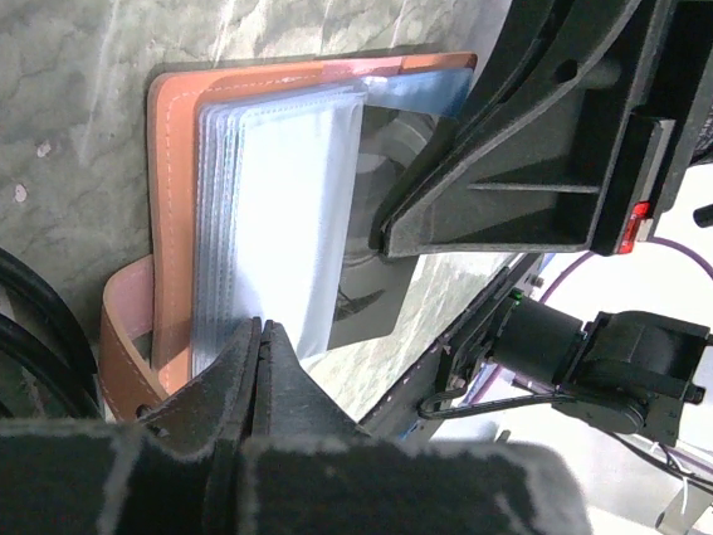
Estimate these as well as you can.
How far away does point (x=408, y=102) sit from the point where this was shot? around 7.4 in
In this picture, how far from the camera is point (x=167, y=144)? around 4.4 in
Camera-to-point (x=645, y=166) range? around 7.9 in
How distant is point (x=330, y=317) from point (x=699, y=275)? around 24.2 in
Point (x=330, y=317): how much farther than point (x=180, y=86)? around 3.2 in
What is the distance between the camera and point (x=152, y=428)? around 2.9 in
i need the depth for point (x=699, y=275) around 26.1 in
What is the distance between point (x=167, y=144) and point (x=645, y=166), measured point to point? around 6.5 in
